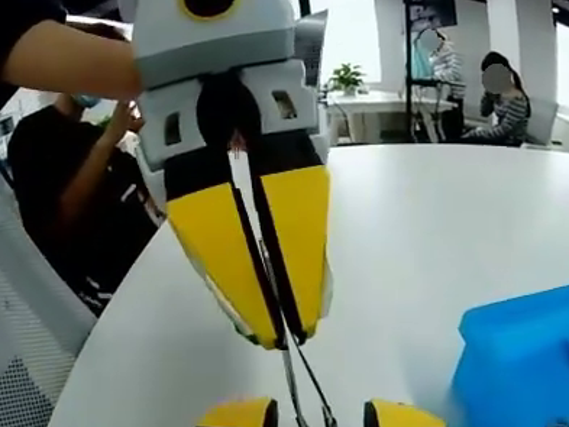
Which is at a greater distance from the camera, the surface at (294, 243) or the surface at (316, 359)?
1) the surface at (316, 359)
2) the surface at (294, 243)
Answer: 1)
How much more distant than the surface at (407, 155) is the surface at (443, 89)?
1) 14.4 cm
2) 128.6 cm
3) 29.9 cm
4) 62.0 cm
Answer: 2)
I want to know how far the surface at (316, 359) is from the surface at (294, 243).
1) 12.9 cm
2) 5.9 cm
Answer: 1)
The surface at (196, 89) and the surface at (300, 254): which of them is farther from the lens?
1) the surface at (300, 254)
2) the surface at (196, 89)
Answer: 2)
